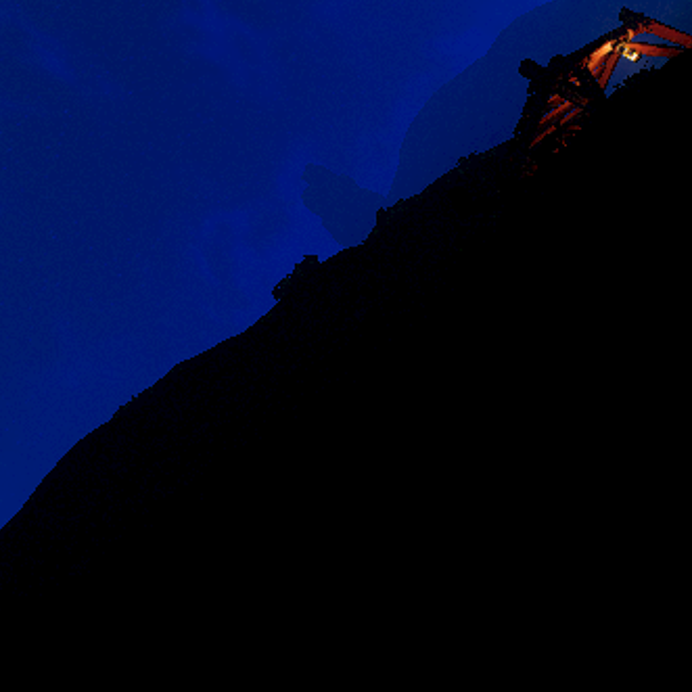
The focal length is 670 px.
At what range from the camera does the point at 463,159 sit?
18482mm

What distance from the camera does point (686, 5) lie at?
56.1m

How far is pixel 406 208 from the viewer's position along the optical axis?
679 inches

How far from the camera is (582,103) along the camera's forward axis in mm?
9758
